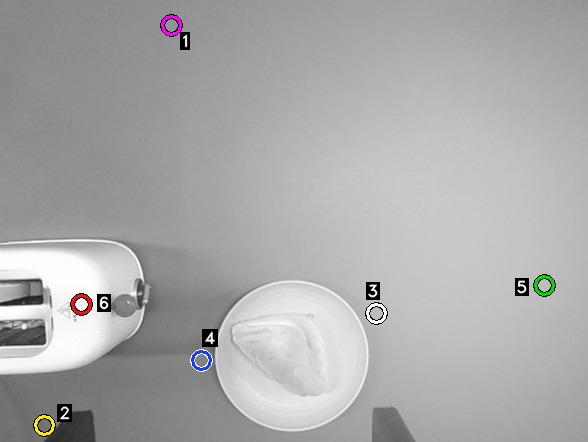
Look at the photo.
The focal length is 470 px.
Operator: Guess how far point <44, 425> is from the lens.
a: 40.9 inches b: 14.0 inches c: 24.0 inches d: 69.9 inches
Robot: c
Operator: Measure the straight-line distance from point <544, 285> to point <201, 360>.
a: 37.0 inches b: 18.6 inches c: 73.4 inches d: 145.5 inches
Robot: b
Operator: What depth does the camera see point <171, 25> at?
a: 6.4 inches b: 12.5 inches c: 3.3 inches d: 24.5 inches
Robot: d
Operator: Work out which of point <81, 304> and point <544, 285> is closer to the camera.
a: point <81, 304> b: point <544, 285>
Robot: a
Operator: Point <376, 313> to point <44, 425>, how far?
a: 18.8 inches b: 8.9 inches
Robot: a
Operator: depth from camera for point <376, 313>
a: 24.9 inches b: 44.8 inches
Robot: a
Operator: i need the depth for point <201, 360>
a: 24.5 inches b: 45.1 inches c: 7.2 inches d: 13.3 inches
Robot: a
